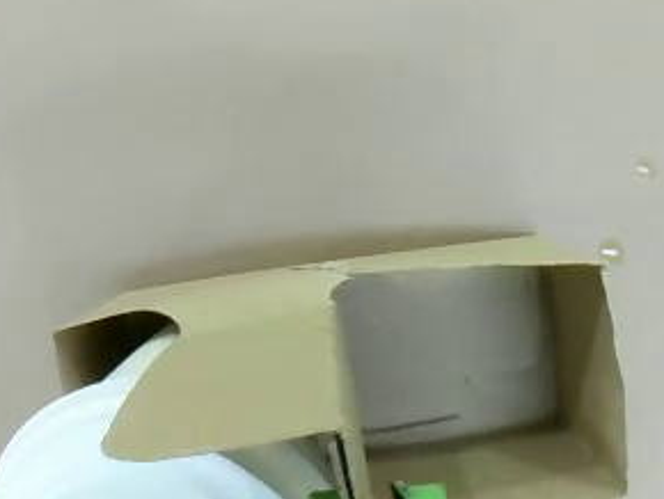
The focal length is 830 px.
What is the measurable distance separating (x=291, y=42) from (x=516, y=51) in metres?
0.093

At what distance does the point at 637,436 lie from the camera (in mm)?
346

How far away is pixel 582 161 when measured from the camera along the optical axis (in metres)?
0.340

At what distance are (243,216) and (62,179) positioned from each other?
7.9 cm

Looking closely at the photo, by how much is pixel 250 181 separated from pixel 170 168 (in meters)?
0.034

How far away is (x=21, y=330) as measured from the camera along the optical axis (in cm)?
34.3

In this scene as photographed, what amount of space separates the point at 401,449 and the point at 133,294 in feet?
0.428

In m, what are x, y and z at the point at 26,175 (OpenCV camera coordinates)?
(-0.130, -0.034, 0.339)

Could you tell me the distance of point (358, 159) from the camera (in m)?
0.340

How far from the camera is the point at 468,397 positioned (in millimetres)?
345

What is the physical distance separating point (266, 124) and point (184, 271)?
69 mm

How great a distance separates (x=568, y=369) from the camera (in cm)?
33.7

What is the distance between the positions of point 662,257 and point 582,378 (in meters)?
0.066

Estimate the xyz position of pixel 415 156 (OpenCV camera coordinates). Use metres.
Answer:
(0.034, -0.038, 0.340)

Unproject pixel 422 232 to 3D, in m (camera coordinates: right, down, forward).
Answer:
(0.037, -0.007, 0.341)

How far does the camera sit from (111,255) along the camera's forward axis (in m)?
0.341

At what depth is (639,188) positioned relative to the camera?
1.116ft

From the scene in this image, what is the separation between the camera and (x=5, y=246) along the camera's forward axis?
341 millimetres
